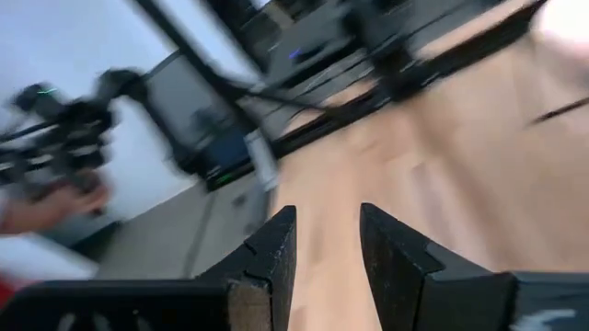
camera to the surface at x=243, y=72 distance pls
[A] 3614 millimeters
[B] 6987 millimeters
A
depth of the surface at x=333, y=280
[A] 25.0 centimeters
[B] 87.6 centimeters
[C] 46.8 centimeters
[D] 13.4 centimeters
C
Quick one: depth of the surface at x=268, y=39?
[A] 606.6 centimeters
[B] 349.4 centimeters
B
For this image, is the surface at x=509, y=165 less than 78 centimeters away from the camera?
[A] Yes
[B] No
A
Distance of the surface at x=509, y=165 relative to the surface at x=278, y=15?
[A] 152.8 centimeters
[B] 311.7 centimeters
B
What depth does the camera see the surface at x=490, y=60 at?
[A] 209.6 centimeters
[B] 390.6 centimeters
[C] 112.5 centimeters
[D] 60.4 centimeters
D
